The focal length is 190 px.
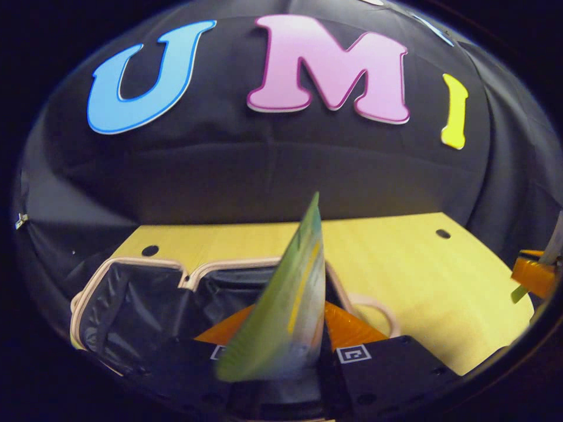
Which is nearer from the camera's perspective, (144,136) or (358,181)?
(144,136)

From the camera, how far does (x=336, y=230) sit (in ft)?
1.580

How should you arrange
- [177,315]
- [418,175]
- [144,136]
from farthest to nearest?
[418,175]
[144,136]
[177,315]

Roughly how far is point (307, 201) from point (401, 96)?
38.3 cm

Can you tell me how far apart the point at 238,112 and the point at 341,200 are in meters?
0.337

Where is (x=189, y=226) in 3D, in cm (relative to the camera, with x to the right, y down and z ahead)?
(-27.9, 5.2, 51.6)

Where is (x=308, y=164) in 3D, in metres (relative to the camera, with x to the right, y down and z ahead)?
(0.057, -0.113, 0.390)

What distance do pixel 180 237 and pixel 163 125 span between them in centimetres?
33.8

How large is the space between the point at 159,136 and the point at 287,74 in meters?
0.288

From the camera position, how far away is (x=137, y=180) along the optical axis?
36.7 cm

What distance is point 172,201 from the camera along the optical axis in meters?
0.426

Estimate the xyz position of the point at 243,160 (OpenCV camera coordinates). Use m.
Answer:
(-0.081, -0.118, 0.373)

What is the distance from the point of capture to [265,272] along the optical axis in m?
0.287

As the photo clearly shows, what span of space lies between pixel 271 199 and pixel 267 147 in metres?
0.145

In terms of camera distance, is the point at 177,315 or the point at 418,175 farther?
the point at 418,175

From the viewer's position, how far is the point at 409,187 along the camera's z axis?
442 mm

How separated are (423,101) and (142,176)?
2.347 ft

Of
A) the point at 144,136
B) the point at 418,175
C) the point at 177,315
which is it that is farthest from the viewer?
the point at 418,175

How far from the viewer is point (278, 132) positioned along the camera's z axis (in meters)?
0.338

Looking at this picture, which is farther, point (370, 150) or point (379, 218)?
point (379, 218)

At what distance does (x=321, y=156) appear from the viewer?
0.378m

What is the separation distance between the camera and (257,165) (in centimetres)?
38.3

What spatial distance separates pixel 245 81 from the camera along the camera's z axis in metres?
0.259
